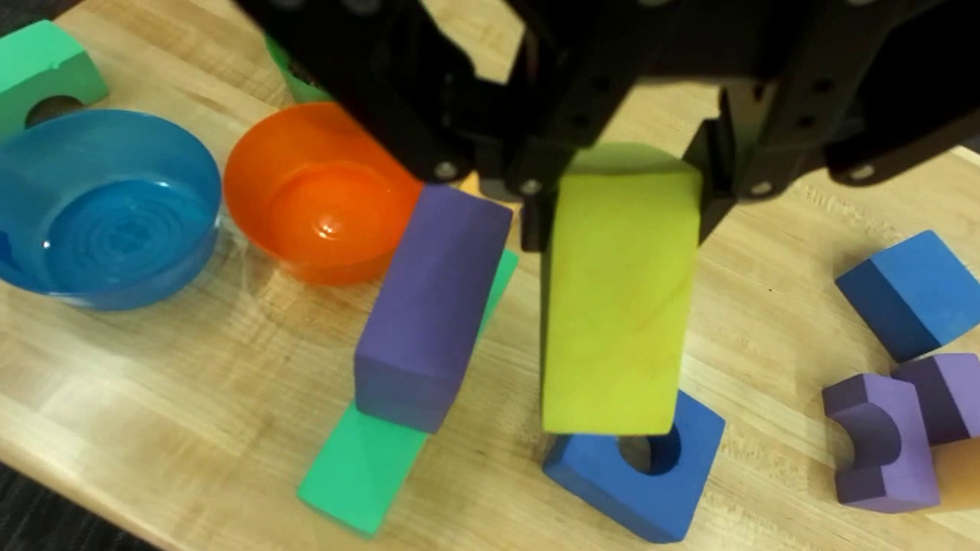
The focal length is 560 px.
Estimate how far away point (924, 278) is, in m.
0.394
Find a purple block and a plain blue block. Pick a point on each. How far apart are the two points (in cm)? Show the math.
Purple block: pixel (886, 484), depth ≈ 32.2 cm
Plain blue block: pixel (645, 500), depth ≈ 29.8 cm
Difference in the image plane ≈ 14.5 cm
Depth difference = 32.2 - 29.8 = 2.4 cm
Total distance = sqrt(difference in the image plane^2 + depth difference^2) = sqrt(14.5^2 + 2.4^2) = 14.7 cm
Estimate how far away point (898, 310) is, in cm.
39.1
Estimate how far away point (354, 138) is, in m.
0.390
